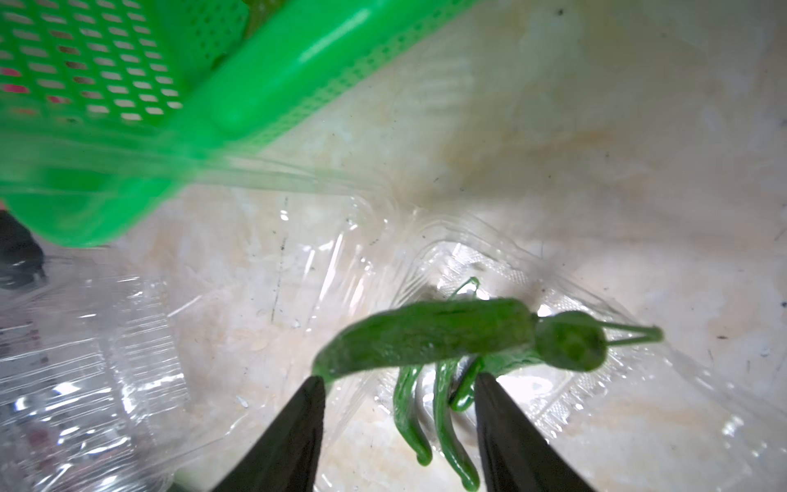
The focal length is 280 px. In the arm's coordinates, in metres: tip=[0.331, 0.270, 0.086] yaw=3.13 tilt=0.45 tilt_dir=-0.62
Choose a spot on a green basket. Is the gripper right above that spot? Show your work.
Green basket: pixel (132, 79)
Where the gripper would land: (444, 306)
Error right in the image ≈ -0.182 m
Error up in the image ≈ 0.123 m
Image right, in the arm's axes = (cos(yaw), sin(yaw)) = (cos(3.13), sin(3.13)) = (-1.000, 0.012)
Image up, in the arm's axes = (-sin(yaw), cos(yaw)) = (-0.012, -1.000)
Move = error right × image right + error up × image up = -0.182 × (-1.000, 0.012) + 0.123 × (-0.012, -1.000) = (0.181, -0.125) m
New position = tip + move = (0.331, 0.270) + (0.181, -0.125) = (0.512, 0.145) m
Distance to move = √(0.181² + (-0.125)²) = 0.220 m
Lined up (within 0.02 m)? 0.220 ≥ 0.02, so no
